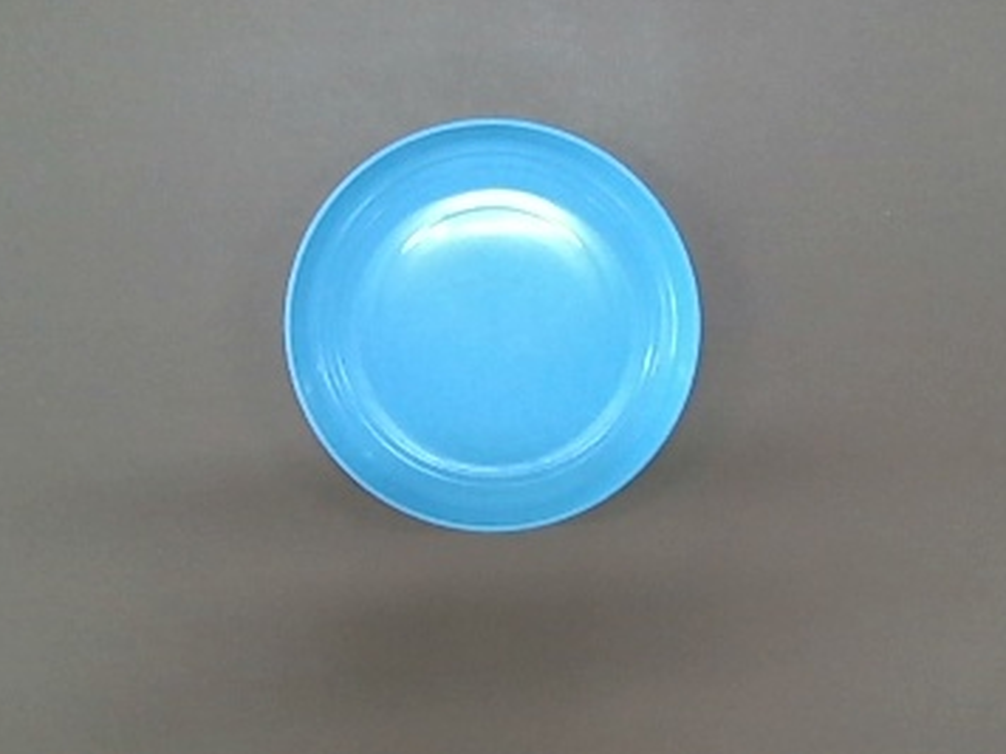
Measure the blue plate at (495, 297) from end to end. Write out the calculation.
Actual span: about 19.6 cm
Opposite edges: (286, 326), (699, 326)
Span in the image = 699 - 286 = 413 px
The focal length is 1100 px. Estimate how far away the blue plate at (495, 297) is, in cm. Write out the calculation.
Distance = focal length * actual span / span in the image = 1100 * 19.6 / 413 = 52.2 cm
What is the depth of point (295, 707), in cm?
56.8
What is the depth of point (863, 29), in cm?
53.2
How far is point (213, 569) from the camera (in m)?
0.555
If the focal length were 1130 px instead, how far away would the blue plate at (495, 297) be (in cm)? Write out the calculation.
Distance = focal length * actual span / span in the image = 1130 * 19.6 / 413 = 53.6 cm
